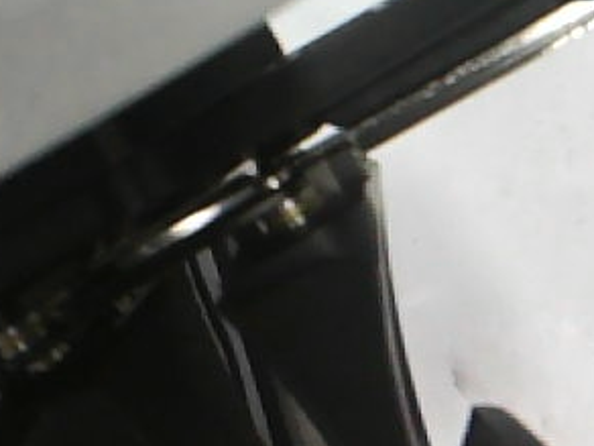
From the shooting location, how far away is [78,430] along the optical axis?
149mm

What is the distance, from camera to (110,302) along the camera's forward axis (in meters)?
0.145

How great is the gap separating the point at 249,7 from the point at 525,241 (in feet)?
0.742

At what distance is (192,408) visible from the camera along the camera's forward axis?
0.511 ft

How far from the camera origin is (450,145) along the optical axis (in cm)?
32.2

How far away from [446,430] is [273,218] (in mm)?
157

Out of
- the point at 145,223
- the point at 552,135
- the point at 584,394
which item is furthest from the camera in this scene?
the point at 552,135

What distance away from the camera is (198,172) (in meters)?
0.137

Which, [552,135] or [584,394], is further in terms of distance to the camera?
[552,135]

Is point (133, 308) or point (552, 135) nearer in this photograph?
point (133, 308)

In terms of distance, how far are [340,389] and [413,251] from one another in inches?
6.52

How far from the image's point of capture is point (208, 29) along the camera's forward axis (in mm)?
79

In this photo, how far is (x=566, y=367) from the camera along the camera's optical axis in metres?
0.270

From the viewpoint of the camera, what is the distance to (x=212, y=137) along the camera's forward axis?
13.8cm

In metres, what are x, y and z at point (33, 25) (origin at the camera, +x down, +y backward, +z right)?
(-0.015, -0.073, -0.020)

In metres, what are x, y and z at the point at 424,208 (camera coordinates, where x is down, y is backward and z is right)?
(-0.005, -0.318, 0.040)

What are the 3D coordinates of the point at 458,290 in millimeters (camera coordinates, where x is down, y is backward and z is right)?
(20, -298, 48)

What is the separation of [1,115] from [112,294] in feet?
0.226

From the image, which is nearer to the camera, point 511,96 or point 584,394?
point 584,394

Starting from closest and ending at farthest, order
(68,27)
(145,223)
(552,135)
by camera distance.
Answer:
(68,27) < (145,223) < (552,135)

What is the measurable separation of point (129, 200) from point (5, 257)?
19 mm

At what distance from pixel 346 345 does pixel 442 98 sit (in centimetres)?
3.9

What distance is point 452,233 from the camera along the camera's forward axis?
30.8 cm
